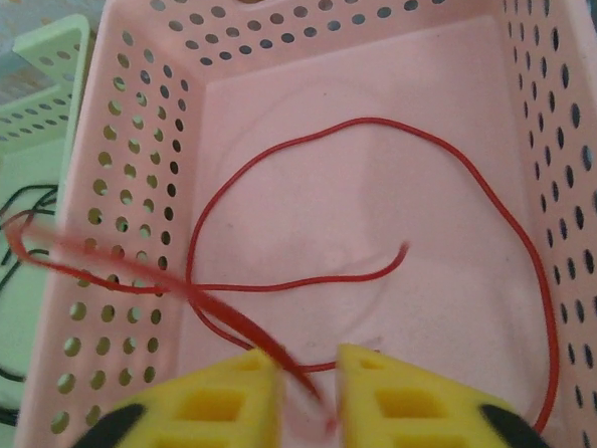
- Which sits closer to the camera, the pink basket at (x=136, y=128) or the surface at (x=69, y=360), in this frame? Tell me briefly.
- Looks like the surface at (x=69, y=360).
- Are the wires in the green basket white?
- No, they are black.
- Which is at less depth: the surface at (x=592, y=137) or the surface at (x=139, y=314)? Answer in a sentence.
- The surface at (x=592, y=137) sits closer.
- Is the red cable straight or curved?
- The red cable is curved.
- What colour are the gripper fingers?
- Yellow
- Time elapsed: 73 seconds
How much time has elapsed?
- 73 seconds have elapsed.
